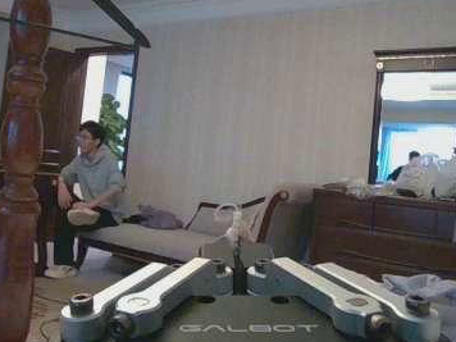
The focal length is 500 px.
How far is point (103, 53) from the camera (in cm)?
533.1
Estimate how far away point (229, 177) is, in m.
4.242
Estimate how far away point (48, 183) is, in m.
3.787
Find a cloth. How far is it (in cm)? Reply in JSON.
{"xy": [97, 174], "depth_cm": 403.7}
